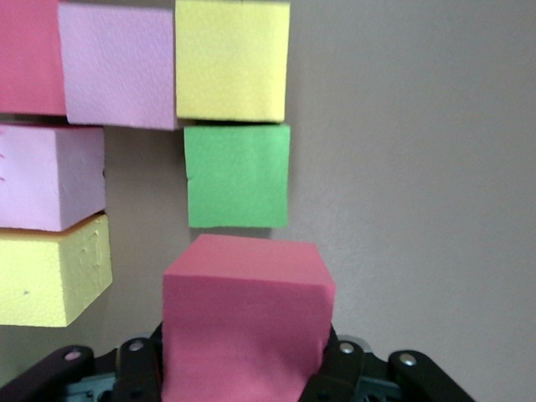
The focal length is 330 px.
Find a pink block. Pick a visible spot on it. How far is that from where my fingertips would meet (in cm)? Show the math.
Where the fingertips would meet: pixel (250, 327), depth ≈ 16.4 cm
Pink block: pixel (248, 301), depth ≈ 10.9 cm
Forward = object depth − fingertip depth = 10.9 − 16.4 = -5.5 cm
Right of the fingertips ≈ 0.3 cm
Down from the fingertips ≈ -3.0 cm
Total distance = √(forward² + right² + down²) = √((-5.5)² + 0.3² + (-3.0)²) = 6.3 cm
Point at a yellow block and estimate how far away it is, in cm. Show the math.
Location: (53, 272)
Edges: (56, 233), (56, 326)
Apparent size = 326 − 233 = 93 px
Real size ≈ 6.0 cm
Depth = focal length × real size ÷ apparent size = 330 × 6.0 ÷ 93 = 21.3 cm
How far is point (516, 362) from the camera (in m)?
0.281
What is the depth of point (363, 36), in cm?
22.4
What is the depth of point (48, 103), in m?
0.179
